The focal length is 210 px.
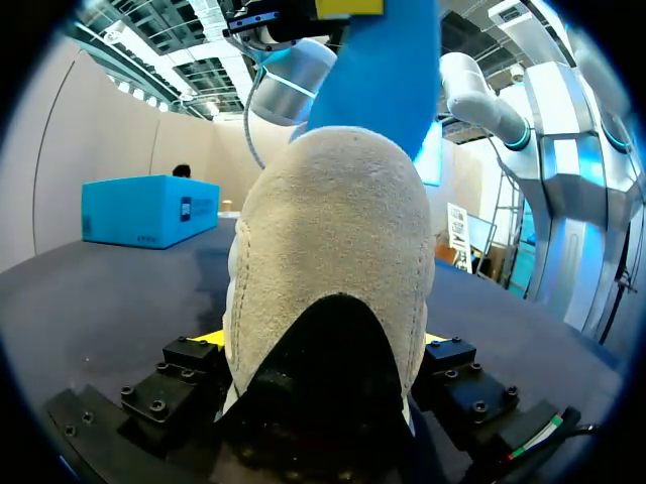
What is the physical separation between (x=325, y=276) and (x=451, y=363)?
0.067 meters

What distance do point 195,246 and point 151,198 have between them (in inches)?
5.37

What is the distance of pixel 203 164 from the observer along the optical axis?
2.284m

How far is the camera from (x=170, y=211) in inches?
13.26

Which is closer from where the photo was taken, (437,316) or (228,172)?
(437,316)

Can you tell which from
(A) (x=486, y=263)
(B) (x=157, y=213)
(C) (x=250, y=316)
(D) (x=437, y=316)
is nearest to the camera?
(C) (x=250, y=316)

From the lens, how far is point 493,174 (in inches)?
85.09

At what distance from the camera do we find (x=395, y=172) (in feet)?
0.236

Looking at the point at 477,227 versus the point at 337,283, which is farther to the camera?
the point at 477,227

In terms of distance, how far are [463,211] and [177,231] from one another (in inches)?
108.00

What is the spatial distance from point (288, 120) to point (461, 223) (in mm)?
2463

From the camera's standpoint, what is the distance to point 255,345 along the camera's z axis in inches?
2.52

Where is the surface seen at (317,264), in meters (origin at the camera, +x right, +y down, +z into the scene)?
(-0.001, 0.006, 0.068)

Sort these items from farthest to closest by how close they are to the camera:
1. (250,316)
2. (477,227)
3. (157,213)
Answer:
1. (477,227)
2. (157,213)
3. (250,316)

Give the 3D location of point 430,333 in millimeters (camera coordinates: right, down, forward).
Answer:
(104, 82, 171)

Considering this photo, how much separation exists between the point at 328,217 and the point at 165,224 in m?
0.394

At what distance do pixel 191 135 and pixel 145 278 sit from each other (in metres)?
2.649

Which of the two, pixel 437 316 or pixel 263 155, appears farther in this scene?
pixel 263 155

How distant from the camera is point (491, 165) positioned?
219.2 cm

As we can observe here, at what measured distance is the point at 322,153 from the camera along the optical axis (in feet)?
0.228

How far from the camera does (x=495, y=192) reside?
2.141m

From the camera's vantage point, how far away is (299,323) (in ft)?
0.205

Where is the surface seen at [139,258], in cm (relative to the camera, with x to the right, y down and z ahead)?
(-30.1, 1.9, 25.9)
